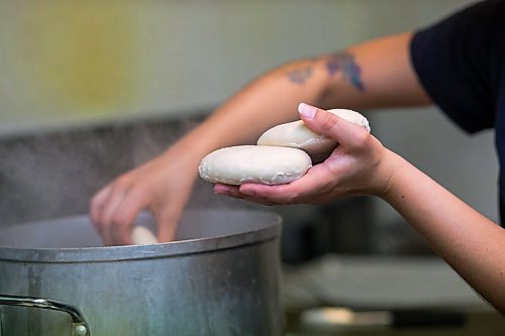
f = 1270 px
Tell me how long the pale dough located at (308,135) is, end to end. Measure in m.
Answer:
~0.105 m
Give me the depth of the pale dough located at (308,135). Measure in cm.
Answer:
~117.3 cm
